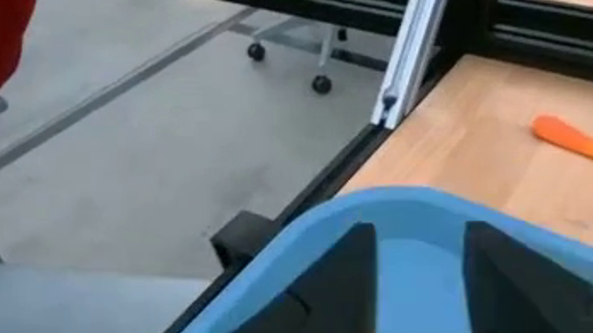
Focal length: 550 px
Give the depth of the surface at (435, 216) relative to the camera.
0.279m.
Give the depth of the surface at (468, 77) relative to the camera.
0.398m.
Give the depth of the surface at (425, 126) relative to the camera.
0.365m.
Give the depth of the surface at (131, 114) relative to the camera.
2.048m.
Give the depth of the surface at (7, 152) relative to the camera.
2.004m.
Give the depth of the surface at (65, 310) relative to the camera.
0.534m.
